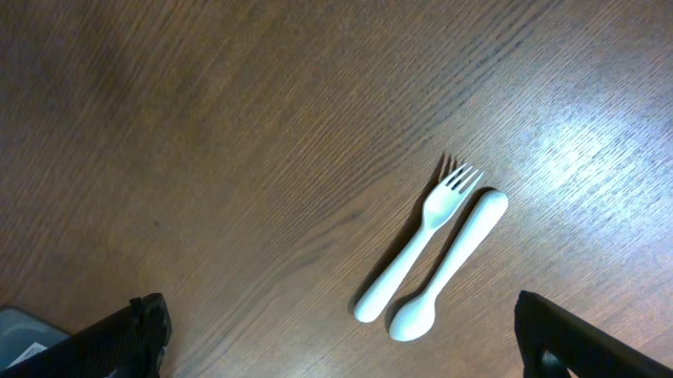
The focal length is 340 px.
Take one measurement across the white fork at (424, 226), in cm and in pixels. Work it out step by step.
True size ≈ 15.5 cm
Opposite edges: (356, 317), (469, 167)
Size in pixels = √((469 - 356)² + (317 - 167)²) = 188 px
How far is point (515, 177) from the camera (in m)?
0.25
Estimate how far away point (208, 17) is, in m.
0.22
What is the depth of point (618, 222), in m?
0.27
